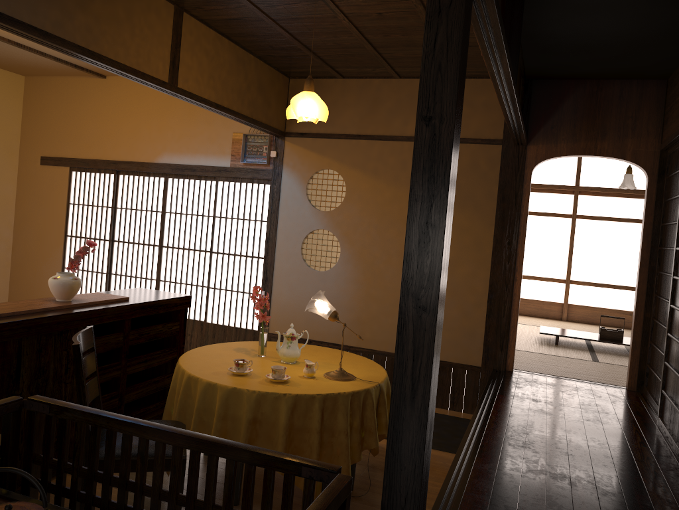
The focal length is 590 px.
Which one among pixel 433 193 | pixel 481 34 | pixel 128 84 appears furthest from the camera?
pixel 128 84

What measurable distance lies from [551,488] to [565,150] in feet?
10.3

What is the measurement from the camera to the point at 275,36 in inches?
183

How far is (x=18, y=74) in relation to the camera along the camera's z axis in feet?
23.1

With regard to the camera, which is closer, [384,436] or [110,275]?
[384,436]

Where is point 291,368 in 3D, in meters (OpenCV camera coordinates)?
(-0.30, 0.80, 3.62)

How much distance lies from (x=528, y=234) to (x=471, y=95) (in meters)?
8.46

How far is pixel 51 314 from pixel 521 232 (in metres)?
3.78

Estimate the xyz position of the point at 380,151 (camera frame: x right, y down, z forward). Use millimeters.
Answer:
(391, -826, 5641)

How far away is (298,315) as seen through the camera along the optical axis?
5.91 metres

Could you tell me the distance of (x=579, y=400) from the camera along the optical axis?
175 inches

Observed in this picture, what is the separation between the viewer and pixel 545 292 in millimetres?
13001

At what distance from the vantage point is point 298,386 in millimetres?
3254

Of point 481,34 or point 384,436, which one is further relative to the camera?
point 384,436

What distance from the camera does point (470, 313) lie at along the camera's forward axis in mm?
5343

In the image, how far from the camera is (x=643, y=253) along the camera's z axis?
16.0 ft

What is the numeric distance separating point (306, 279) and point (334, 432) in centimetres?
279

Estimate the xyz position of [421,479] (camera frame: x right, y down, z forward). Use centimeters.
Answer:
(22, 64, 156)

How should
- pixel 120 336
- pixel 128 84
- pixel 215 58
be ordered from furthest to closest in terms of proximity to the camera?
1. pixel 128 84
2. pixel 215 58
3. pixel 120 336

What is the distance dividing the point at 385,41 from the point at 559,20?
1323 mm

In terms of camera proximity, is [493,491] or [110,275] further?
[110,275]

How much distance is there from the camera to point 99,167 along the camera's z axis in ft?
22.1

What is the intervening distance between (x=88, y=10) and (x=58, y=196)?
13.5 feet
